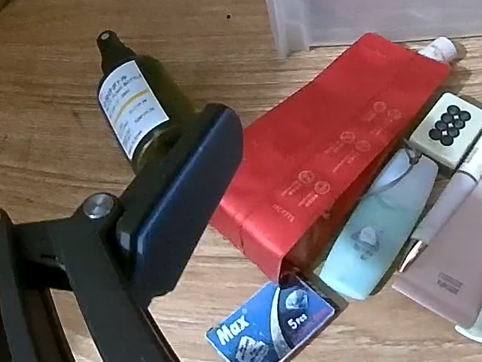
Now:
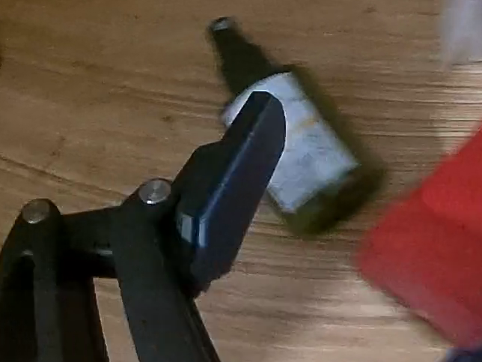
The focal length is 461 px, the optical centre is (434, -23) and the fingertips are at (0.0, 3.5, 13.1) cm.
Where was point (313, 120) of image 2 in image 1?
[144, 92]
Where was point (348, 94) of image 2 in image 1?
[205, 83]
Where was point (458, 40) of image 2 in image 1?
[283, 29]
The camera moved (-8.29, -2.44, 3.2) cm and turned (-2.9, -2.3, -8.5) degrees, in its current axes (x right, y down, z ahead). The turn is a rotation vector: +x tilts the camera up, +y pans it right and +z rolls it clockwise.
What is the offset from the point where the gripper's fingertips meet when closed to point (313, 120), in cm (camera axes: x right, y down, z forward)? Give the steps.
In image 1: (144, 92)
Lens distortion: too large to triangulate
Estimated depth ≈ 14.1 cm
Right of the camera ≈ -3.9 cm
Down from the camera ≈ 4.6 cm
From the fingertips = (right, down, depth) - fingertips = (-3.9, 4.6, 14.1) - (0.0, 3.5, 13.1) = (-3.9, 1.1, 1.0) cm
Between the fingers? maybe
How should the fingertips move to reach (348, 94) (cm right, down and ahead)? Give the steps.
In image 1: (205, 83)
Lens distortion: too large to triangulate
Estimated depth ≈ 19.8 cm
Right of the camera ≈ -3.8 cm
Down from the camera ≈ 5.2 cm
From the fingertips = (right, down, depth) - fingertips = (-3.8, 5.2, 19.8) - (0.0, 3.5, 13.1) = (-3.8, 1.7, 6.7) cm
Between the fingers? no
